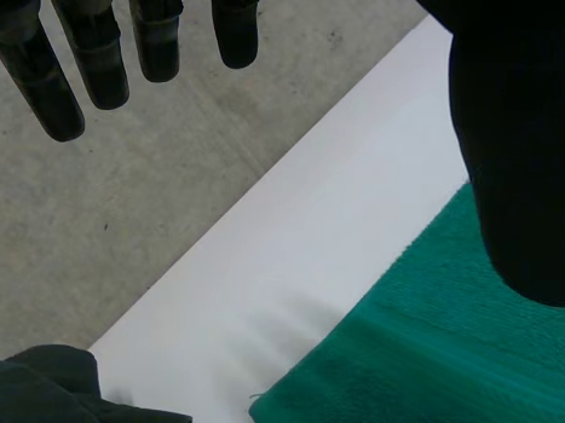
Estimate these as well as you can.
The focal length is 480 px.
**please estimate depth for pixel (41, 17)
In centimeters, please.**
54.8

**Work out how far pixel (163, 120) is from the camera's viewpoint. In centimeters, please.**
61.9

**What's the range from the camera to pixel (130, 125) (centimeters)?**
60.1

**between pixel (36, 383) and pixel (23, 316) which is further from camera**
pixel (23, 316)

